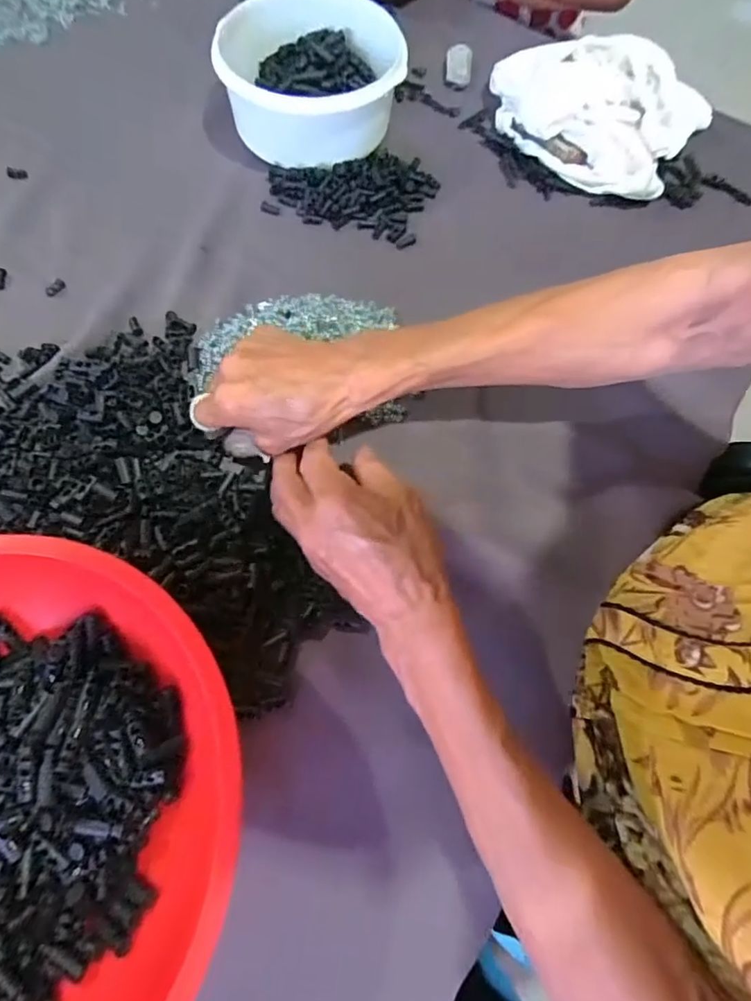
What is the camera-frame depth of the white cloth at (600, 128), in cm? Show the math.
Edge pixels: (494, 116), (713, 114)
Actual span across the view: about 20.7 cm
Span in pixels = sqrt((713 - 494)^2 + (116 - 114)^2) = 219 px
Focal length: about 550 px
Distance = focal length * actual span / span in pixels = 550 * 20.7 / 219 = 52.0 cm
